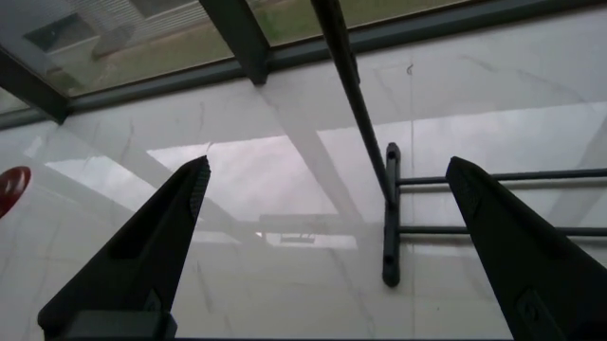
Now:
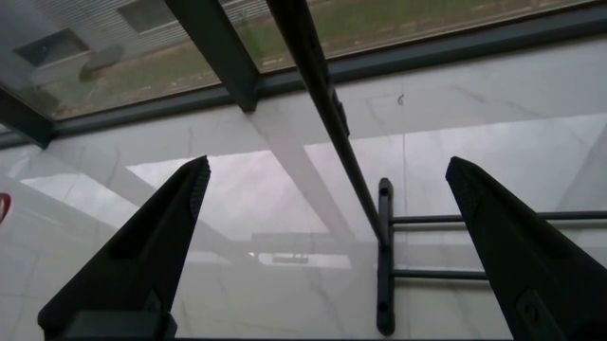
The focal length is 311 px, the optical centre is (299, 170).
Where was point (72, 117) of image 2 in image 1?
[87, 94]
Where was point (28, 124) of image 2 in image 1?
[45, 101]
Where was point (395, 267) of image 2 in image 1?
[402, 224]
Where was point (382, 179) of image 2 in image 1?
[390, 144]
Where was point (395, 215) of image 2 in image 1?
[402, 177]
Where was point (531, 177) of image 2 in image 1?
[536, 139]
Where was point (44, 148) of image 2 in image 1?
[60, 124]
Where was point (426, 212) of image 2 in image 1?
[432, 174]
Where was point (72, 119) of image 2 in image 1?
[87, 95]
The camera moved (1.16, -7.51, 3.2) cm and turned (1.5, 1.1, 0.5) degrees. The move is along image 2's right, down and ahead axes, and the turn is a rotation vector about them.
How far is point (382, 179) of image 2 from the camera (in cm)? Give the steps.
Same point in image 1: (390, 144)
Lens distortion: small
With the camera's turn undone = (390, 144) rotated by (-1.5, -1.1, -0.5) degrees = (383, 152)
Disparity in y = 152 - 179 = -27 px
Pixels from centre = 152 - 170 = -18 px
Depth = (focal length * move down - pixels from centre * move ahead) / disparity = (311 * (-7.51) - (-18) * 3.2) / (-27) = (-2335.61 - (-57.6)) / (-27) = -2278.01 / (-27) = 84.4 cm
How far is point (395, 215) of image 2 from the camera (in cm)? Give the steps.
Same point in image 1: (402, 177)
Lens distortion: small
With the camera's turn undone = (402, 177) rotated by (-1.5, -1.1, -0.5) degrees = (396, 184)
Disparity in y = 184 - 215 = -31 px
Pixels from centre = 184 - 170 = 14 px
Depth = (focal length * move down - pixels from centre * move ahead) / disparity = (311 * (-7.51) - 14 * 3.2) / (-31) = (-2335.61 - 44.8) / (-31) = -2380.41 / (-31) = 76.8 cm
